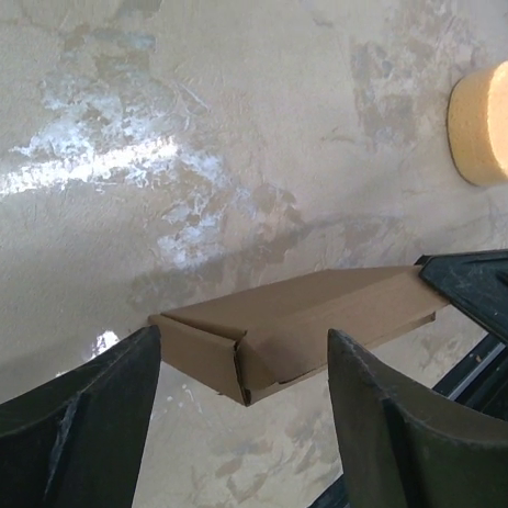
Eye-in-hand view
Input: What is the fingertip distance to the box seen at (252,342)?
Output: The fingertips are 0.011 m from the box.
